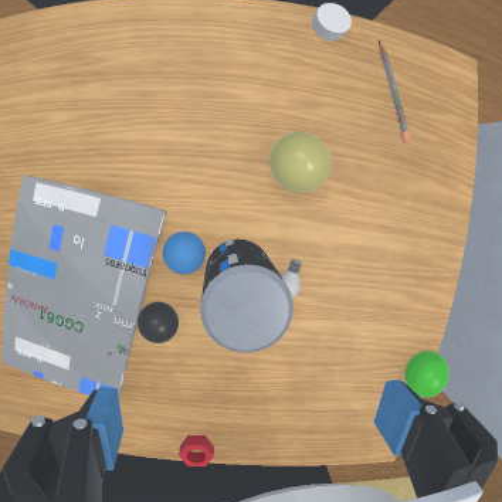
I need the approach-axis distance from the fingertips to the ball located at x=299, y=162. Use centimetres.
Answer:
18.3
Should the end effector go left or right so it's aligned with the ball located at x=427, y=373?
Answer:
right
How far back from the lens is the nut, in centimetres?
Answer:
43.0
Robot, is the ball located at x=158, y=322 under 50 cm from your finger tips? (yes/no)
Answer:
yes
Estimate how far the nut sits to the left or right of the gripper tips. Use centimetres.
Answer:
left 2.7
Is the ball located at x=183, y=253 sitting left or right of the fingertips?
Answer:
left
